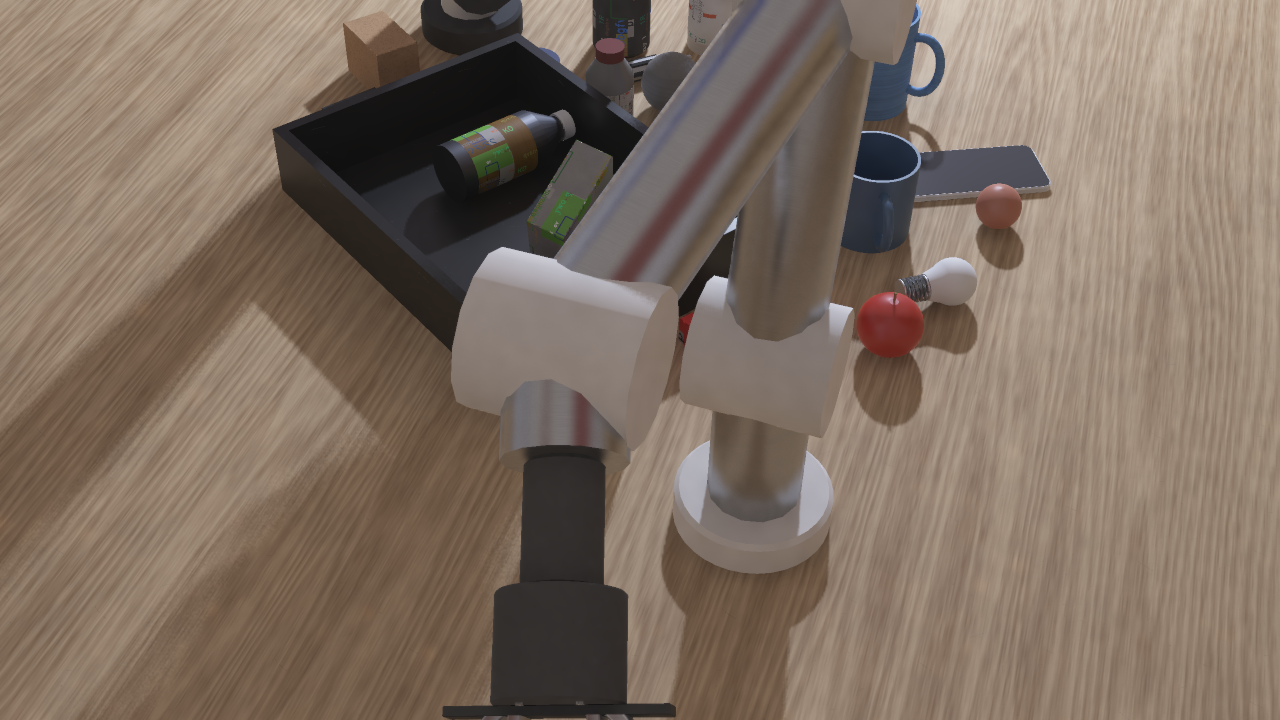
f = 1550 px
### what is distance of the box at (379, 50) to the camera
I need it in meters.
1.68 m from the camera.

### Is the mug at (881, 201) in front of the surface at (96, 530), as seen from the camera? Answer yes or no.
No.

### At what distance from the camera does the surface at (327, 0) appear (meters)?
Around 1.87 m.

### Estimate how far from the lens the bulb at (941, 283) is. I need it in meters.
Around 1.45 m.

### When you look at this photo, can you tell me which of the two, the surface at (426, 616) or the ball at (664, 77), is positioned farther away from the camera that took it?
The ball at (664, 77) is further.

### Which one's further back, the surface at (454, 254) or the surface at (1141, 625)?
That would be the surface at (454, 254).

### Could you estimate how far the surface at (481, 8) is from the camera (meters)?
About 1.75 m.

### Measure the straight-line distance from the surface at (454, 254) to the ball at (664, 77). I need it in meters.
The distance is about 0.32 m.

